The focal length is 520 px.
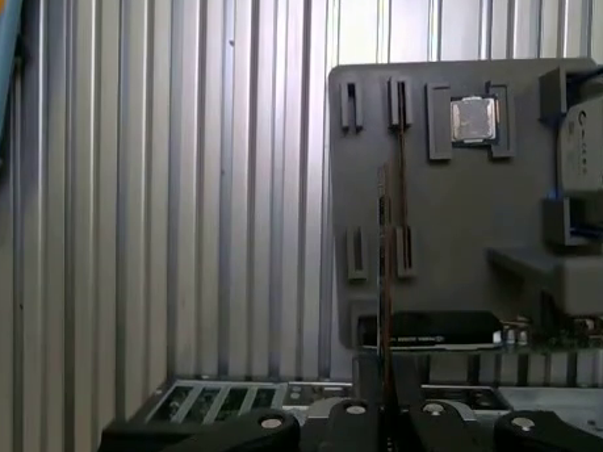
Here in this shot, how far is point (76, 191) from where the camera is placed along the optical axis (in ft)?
1.339

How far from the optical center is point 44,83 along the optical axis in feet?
1.328

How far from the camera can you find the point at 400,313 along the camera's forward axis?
369 mm

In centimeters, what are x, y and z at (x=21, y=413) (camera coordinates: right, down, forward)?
(-21.7, 14.5, 42.5)

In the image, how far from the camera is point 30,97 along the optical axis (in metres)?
0.406

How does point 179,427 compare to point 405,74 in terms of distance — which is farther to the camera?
point 405,74

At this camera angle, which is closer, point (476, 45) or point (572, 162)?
point (572, 162)

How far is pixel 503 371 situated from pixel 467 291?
7.5 cm

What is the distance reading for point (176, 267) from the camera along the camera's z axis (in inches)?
16.04

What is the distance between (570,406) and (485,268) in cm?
12.5

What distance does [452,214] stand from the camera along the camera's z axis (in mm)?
384

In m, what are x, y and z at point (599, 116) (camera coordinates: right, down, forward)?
(0.188, -0.069, 0.310)

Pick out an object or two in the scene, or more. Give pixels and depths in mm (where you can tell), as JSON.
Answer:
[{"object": "small square chip", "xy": [474, 121], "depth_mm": 370}, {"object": "ram", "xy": [385, 263]}, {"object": "grey holder tray", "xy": [451, 224], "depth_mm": 385}]

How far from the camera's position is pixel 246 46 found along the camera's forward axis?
1.287 feet

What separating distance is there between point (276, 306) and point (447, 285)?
0.131 meters

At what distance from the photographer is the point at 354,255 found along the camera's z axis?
0.385 meters

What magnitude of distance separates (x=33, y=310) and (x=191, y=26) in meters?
0.249

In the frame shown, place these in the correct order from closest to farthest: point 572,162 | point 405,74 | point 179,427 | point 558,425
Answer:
point 558,425 → point 179,427 → point 572,162 → point 405,74
